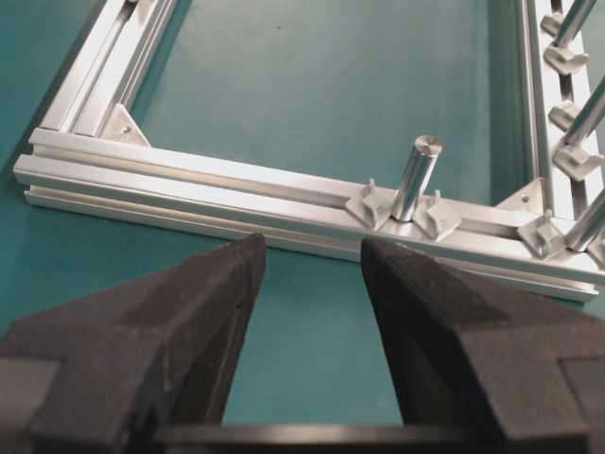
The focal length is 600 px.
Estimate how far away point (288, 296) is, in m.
0.309
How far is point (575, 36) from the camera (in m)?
0.377
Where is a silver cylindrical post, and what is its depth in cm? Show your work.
Position in the image: (427, 148)
Endpoints: (404, 173), (427, 183)
Apparent span = √((427 − 404)² + (183 − 173)²) = 25 px
Real span ≈ 1.1 cm
Depth = focal length × real span ÷ apparent span = 600 × 1.1 ÷ 25 = 26.4 cm
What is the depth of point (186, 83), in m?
0.382
